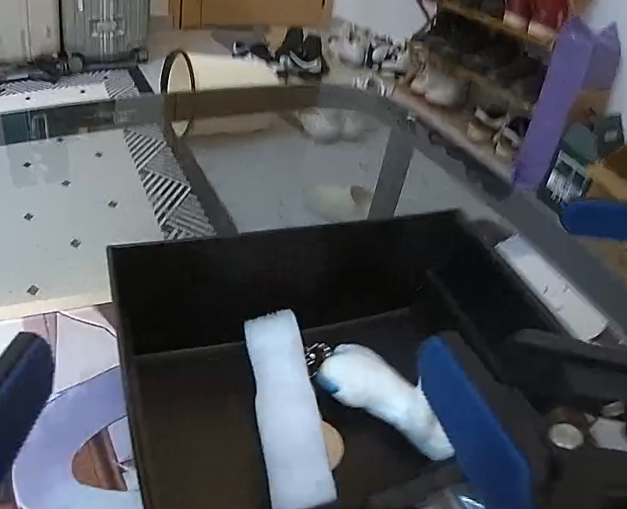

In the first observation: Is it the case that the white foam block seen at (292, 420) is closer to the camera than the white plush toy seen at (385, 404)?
yes
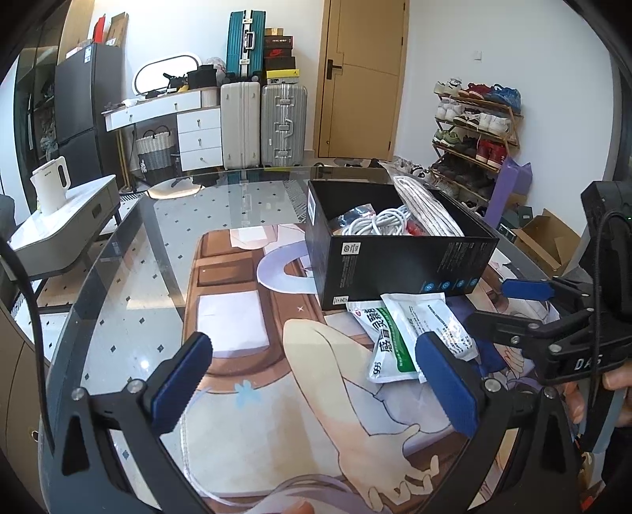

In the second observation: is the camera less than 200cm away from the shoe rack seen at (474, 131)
yes
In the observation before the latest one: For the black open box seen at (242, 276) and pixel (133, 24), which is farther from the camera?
That's pixel (133, 24).
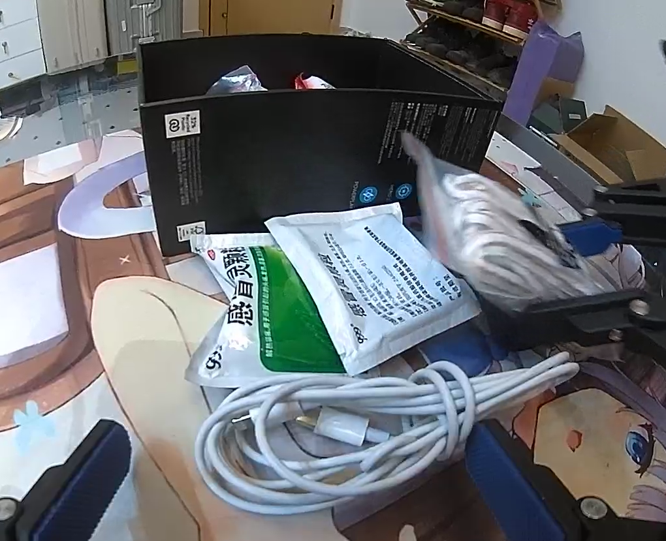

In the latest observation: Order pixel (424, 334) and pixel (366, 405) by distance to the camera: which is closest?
Pixel (366, 405) is closest.
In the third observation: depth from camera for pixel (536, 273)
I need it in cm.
That's 13.0cm.
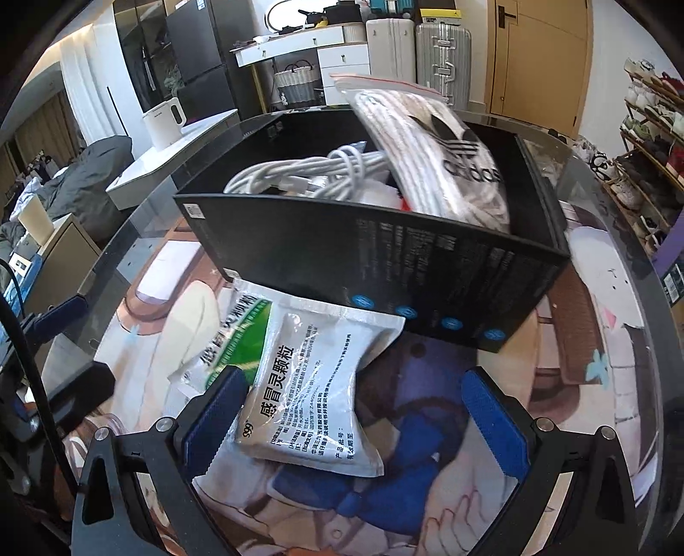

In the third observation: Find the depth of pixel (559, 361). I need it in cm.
It's roughly 11.5cm from the lens.
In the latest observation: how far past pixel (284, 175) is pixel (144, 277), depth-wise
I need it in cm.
It's 6.5cm farther away.
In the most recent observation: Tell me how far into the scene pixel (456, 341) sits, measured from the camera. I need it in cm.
About 12.4cm.
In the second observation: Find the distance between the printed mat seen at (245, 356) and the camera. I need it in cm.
I'd say 16.3cm.
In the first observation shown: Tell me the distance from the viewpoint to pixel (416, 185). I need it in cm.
42.2cm, roughly.
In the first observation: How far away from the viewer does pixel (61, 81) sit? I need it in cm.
Pixel (61, 81) sits about 146.1cm away.
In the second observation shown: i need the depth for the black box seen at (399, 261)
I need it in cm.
The black box seen at (399, 261) sits about 18.2cm away.
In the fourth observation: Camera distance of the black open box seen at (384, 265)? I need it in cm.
Looks like 9.6cm.
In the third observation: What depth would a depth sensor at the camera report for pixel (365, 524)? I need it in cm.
I'd say 10.6cm.
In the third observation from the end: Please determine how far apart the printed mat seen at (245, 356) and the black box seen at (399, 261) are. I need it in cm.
13.7cm or so.
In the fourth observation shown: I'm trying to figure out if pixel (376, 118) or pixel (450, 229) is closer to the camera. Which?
Pixel (450, 229), it seems.
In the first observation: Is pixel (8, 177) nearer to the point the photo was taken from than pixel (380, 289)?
no
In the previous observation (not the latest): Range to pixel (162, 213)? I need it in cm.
Somewhere near 15.5cm.
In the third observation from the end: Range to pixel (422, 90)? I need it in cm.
It's about 177.3cm away.
